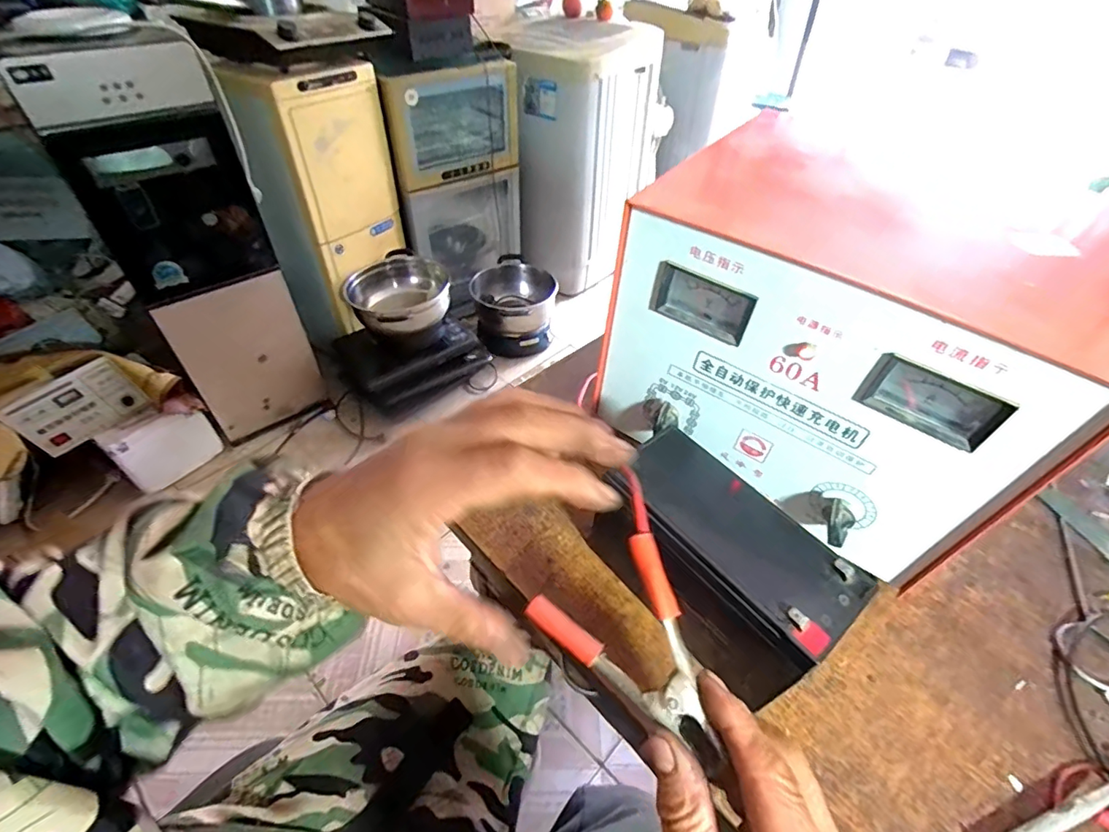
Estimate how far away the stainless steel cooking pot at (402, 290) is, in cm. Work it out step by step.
Endpoints: (341, 295), (450, 295)
Actual size ~ 31.2 cm
Apparent size = 450 - 341 = 109 px
Focal length ~ 520 px
Depth = focal length * actual size / apparent size = 520 * 31.2 / 109 = 148.8 cm
